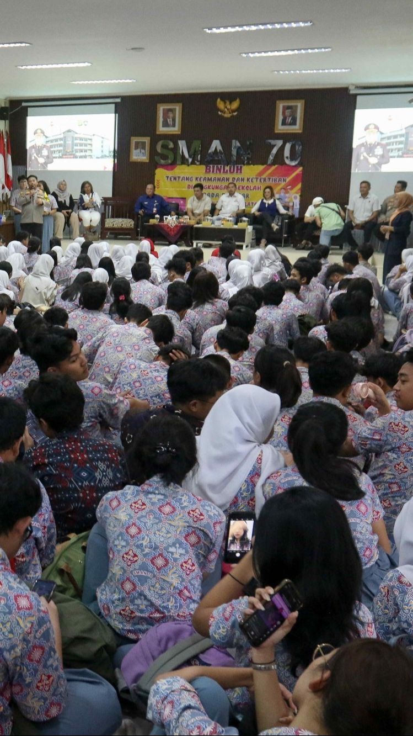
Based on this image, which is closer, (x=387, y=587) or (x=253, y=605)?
(x=253, y=605)

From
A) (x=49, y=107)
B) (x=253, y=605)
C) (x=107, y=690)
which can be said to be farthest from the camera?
(x=49, y=107)

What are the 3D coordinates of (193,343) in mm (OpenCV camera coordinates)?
(-93, -178, 5227)

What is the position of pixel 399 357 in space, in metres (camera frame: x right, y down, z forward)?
(0.95, -0.05, 3.52)

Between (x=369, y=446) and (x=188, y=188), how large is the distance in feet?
41.7

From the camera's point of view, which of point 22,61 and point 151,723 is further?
point 22,61

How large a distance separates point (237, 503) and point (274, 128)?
12924mm

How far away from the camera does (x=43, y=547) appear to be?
1930mm

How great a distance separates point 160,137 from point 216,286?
34.7 ft

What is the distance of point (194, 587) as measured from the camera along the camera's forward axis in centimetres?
179

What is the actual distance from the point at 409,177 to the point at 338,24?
18.5 ft

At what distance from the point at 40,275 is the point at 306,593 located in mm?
6066

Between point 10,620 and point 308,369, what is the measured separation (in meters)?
2.15

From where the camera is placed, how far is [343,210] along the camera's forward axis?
1356 cm

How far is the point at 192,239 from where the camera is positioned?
1311 centimetres

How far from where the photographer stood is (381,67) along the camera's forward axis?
428 inches

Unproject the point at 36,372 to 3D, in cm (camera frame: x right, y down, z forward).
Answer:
(-84, 2, 352)

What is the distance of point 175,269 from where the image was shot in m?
6.71

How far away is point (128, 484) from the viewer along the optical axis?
2350 millimetres

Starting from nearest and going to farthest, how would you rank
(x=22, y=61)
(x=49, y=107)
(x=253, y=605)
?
(x=253, y=605), (x=22, y=61), (x=49, y=107)

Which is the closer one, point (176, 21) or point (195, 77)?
point (176, 21)

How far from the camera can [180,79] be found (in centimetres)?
1267

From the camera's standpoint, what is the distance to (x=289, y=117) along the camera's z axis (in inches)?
546
